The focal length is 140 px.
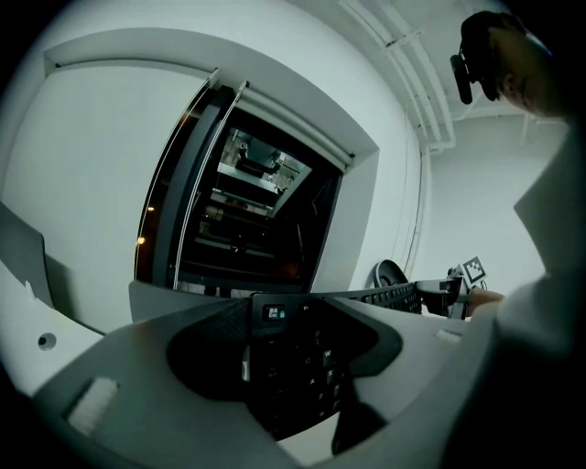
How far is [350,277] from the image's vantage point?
621mm

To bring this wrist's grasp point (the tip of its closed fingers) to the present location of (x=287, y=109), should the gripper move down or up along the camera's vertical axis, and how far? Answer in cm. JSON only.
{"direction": "up", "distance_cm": 62.9}

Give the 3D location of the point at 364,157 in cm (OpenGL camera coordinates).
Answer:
(44.2, 44.1, -70.1)

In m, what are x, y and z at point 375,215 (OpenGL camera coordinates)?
(0.452, 0.083, -0.657)

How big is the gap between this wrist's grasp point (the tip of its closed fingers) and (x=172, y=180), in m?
0.580

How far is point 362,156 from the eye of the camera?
28.29 inches

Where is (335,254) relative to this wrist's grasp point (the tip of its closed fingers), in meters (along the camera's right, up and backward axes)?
(0.243, -0.074, -0.627)

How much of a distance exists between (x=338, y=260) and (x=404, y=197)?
0.820 m

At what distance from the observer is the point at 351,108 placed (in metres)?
0.488

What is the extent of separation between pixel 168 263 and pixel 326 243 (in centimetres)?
79.8

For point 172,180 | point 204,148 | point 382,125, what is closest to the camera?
point 172,180

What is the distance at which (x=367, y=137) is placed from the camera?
0.578m

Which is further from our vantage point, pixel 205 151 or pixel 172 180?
pixel 205 151

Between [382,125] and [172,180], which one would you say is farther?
[382,125]

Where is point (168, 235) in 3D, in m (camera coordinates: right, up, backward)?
(-0.450, -0.017, -0.409)

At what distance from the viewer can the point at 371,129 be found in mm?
577

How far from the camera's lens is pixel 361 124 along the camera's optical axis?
0.529 m

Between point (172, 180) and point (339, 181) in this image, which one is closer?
point (172, 180)

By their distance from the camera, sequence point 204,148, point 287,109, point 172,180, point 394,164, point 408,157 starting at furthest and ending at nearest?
point 408,157 > point 394,164 > point 287,109 > point 204,148 > point 172,180

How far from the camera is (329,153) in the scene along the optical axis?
0.715 m

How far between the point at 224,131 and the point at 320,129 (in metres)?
0.484

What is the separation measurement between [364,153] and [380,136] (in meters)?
0.150

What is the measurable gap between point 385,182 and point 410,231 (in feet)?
2.725

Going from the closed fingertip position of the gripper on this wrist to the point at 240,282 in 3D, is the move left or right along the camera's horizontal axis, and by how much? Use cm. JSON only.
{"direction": "left", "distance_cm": 24.9}

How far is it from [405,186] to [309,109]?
0.958 meters

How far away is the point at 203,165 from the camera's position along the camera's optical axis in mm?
427

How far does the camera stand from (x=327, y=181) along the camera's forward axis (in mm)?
868
